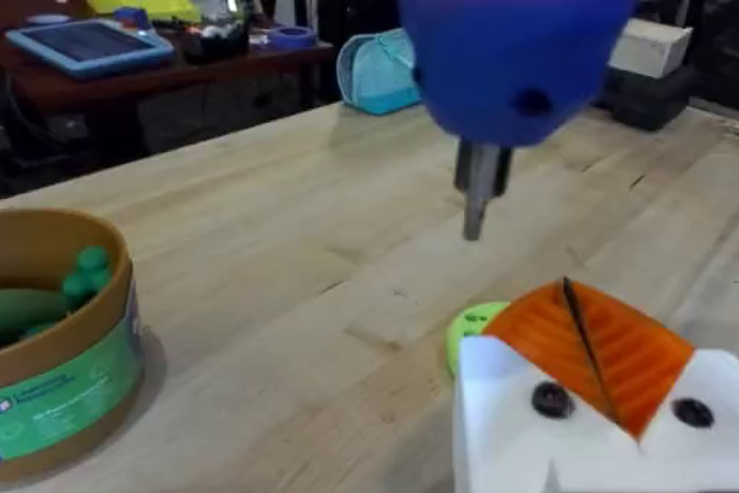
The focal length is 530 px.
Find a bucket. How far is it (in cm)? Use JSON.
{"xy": [46, 344], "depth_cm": 25.3}
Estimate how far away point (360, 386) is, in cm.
35.8
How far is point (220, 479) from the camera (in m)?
0.299
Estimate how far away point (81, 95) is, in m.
1.088
